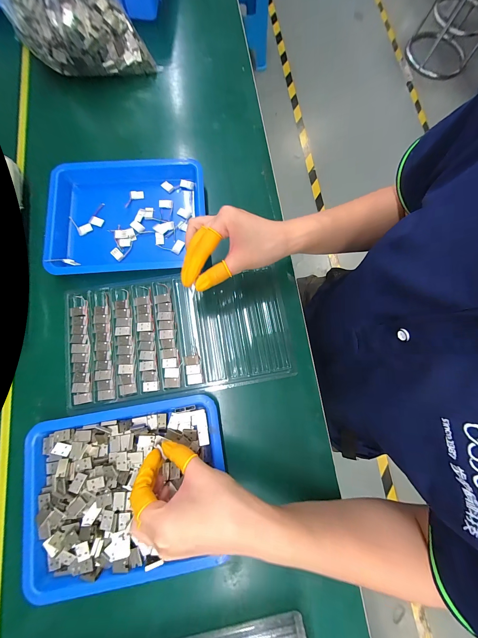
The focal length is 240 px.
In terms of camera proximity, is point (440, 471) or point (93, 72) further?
point (93, 72)

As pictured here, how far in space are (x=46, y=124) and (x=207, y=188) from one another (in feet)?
1.215

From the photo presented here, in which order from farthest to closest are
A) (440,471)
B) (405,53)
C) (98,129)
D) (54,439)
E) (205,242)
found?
(405,53) > (98,129) > (54,439) > (205,242) > (440,471)

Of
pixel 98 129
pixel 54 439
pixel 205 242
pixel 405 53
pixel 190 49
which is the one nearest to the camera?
pixel 205 242

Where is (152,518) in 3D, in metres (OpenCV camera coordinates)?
(-0.071, 0.163, 0.195)

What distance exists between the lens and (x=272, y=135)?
4.464 ft

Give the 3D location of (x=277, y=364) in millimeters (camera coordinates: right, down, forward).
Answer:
(52, 61, 319)

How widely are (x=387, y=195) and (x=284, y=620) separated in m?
0.514

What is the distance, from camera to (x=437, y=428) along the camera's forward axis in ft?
0.570

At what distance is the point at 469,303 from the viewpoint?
0.499 ft

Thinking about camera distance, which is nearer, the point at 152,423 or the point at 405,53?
the point at 152,423

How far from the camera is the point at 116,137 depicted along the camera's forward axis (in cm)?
50.1

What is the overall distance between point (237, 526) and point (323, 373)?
189 mm

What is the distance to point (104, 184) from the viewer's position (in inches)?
14.65

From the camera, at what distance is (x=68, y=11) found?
0.337m

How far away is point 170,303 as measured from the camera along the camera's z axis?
1.074 feet

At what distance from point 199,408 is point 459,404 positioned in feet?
0.795

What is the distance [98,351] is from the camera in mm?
310

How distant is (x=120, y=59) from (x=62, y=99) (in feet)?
0.462

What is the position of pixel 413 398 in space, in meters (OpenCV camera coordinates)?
(0.137, 0.062, 0.187)

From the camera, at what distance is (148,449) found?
0.282 metres

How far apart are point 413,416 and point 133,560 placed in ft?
1.023
